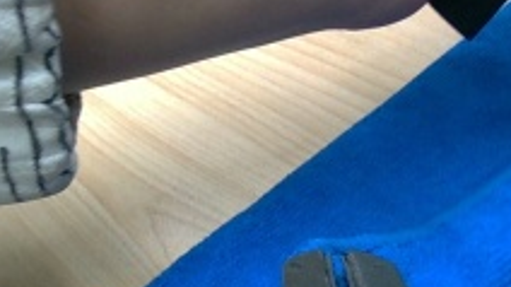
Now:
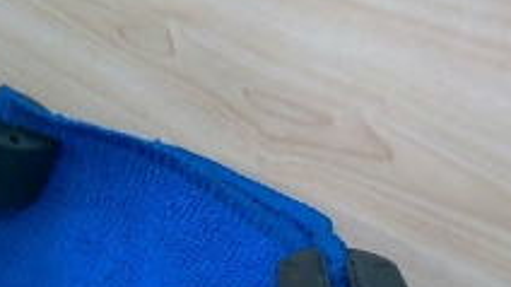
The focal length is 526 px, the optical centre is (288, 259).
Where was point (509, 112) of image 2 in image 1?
out of view
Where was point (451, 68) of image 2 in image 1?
out of view
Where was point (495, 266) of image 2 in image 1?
out of view
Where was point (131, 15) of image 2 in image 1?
out of view
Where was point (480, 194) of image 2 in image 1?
out of view
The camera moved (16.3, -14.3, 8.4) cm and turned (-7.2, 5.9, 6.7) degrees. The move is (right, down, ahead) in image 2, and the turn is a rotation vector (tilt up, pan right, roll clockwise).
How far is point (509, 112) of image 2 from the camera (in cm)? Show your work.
In image 1: out of view, so can't triangulate
Estimated depth ~ 17.5 cm
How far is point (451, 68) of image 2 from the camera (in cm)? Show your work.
In image 1: out of view, so can't triangulate
Estimated depth ~ 18.8 cm
